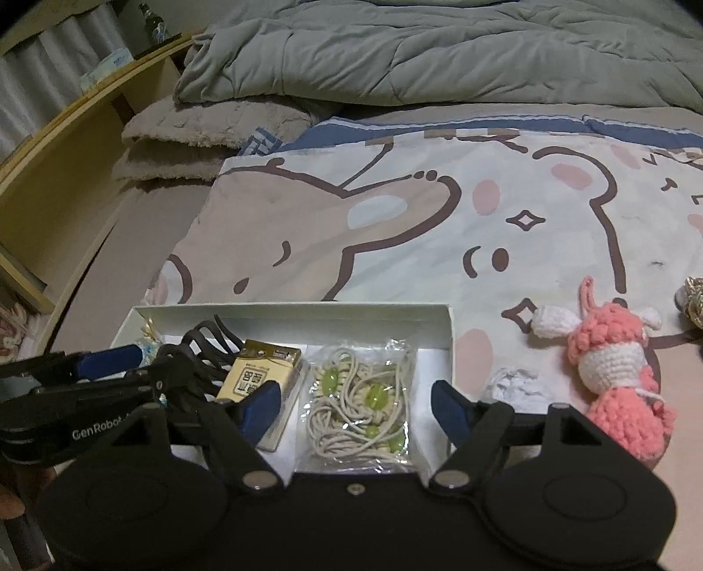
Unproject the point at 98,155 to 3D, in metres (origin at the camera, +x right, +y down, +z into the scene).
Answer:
(-0.772, -0.445, 0.663)

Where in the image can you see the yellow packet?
[259,380]

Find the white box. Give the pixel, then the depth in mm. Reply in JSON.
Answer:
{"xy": [439, 318], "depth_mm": 197}

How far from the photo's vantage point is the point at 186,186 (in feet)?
1.84

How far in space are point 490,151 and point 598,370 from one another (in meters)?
0.27

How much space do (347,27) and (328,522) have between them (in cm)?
69.9

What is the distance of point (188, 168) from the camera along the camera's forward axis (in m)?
0.54

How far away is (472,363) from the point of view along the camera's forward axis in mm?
212

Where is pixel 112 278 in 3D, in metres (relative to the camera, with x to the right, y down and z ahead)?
(-0.430, -0.048, 0.454)

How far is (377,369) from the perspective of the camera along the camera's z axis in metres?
0.19

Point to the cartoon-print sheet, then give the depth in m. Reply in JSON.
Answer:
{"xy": [395, 229], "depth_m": 0.309}

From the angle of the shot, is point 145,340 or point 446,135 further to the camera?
point 446,135

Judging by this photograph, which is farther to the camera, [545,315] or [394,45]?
[394,45]

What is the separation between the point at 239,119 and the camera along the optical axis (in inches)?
18.96

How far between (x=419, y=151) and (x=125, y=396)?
0.37m

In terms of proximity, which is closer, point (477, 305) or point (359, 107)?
point (477, 305)

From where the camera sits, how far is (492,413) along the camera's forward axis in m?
0.09

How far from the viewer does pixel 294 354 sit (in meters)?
0.23

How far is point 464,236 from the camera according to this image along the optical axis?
0.28 metres

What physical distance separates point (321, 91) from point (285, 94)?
73mm
